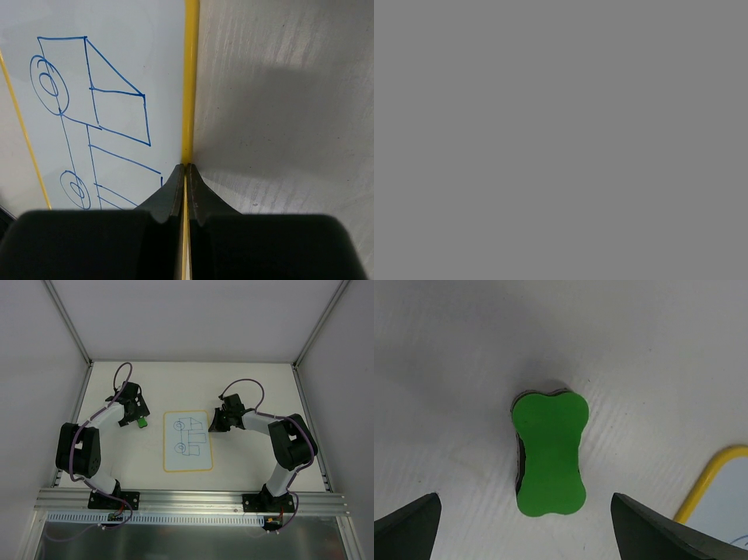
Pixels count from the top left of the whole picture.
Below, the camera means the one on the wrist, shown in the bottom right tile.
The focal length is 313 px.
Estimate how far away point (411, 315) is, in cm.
15.8
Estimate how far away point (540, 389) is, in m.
0.176
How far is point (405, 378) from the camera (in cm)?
16.8
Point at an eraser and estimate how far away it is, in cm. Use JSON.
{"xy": [549, 453], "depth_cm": 17.5}
